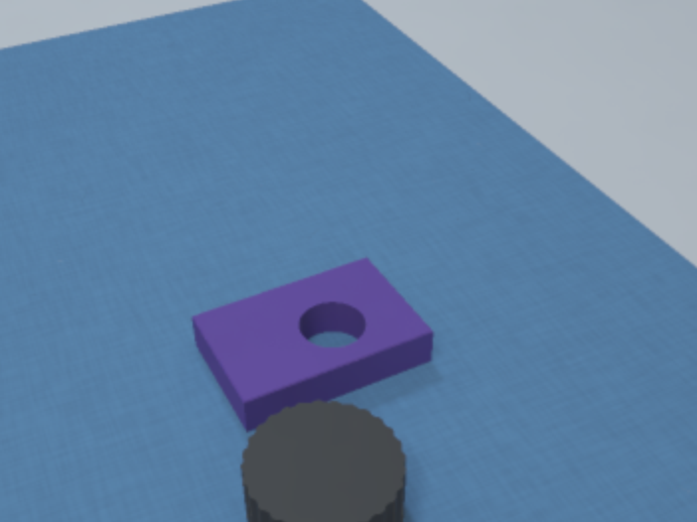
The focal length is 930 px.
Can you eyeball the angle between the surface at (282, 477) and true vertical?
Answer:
90°.
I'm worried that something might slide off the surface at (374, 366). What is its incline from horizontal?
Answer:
89°.
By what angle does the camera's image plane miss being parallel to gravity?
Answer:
39°.
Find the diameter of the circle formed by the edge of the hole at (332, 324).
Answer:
2.4 centimetres.
